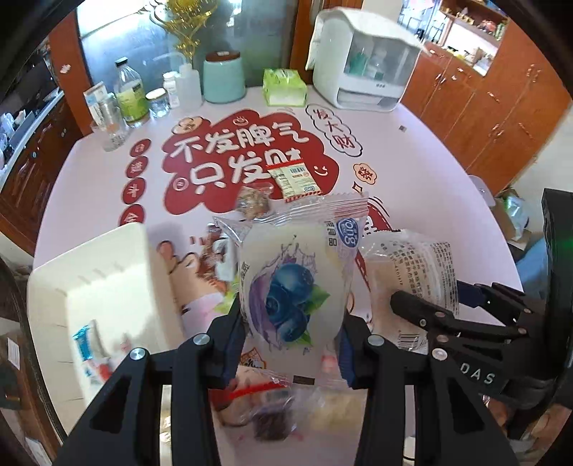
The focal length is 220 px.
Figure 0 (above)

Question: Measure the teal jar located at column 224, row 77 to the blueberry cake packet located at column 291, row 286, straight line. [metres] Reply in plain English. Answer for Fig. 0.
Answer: Straight-line distance, the teal jar located at column 224, row 77 to the blueberry cake packet located at column 291, row 286: 0.537 meters.

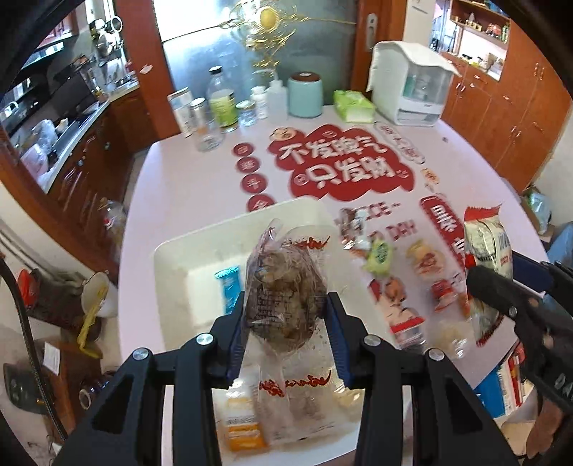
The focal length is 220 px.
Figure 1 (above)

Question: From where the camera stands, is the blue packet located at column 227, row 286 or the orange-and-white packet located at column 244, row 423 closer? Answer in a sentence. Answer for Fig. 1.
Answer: Comparing the blue packet located at column 227, row 286 and the orange-and-white packet located at column 244, row 423, the smaller distance from the camera belongs to the orange-and-white packet.

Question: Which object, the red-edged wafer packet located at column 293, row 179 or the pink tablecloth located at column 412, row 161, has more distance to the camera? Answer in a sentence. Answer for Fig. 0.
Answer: As for the red-edged wafer packet located at column 293, row 179 and the pink tablecloth located at column 412, row 161, the farther away is the pink tablecloth.

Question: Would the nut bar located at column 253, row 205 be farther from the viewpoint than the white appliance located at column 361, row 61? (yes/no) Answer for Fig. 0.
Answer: no

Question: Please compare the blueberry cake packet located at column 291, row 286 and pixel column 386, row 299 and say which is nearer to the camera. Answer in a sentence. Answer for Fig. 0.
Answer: When the blueberry cake packet located at column 291, row 286 and pixel column 386, row 299 are compared by distance to the camera, the closer is the blueberry cake packet located at column 291, row 286.

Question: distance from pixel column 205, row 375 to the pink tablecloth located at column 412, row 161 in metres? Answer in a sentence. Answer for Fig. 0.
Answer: The distance from pixel column 205, row 375 to the pink tablecloth located at column 412, row 161 is 0.557 meters.

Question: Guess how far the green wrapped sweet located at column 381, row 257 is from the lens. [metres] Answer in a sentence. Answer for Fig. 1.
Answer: The camera is separated from the green wrapped sweet located at column 381, row 257 by 0.326 meters.

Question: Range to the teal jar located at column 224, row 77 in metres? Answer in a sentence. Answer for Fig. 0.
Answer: The camera's distance to the teal jar located at column 224, row 77 comes out to 0.400 meters.

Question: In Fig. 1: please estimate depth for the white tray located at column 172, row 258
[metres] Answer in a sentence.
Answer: From the lens, the white tray located at column 172, row 258 is about 0.289 meters away.

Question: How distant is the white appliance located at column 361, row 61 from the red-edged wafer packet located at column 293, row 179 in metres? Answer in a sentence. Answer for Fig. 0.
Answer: The distance from the red-edged wafer packet located at column 293, row 179 to the white appliance located at column 361, row 61 is 0.380 meters.

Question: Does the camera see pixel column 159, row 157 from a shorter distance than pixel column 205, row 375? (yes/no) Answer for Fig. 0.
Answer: no

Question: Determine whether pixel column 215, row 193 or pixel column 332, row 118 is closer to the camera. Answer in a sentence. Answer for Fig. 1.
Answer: Looking at pixel column 215, row 193 and pixel column 332, row 118, the camera sits closer to pixel column 215, row 193.

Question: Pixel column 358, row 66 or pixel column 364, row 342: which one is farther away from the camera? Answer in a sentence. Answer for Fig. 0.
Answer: Seen from the camera, of pixel column 358, row 66 and pixel column 364, row 342 the further one is pixel column 358, row 66.

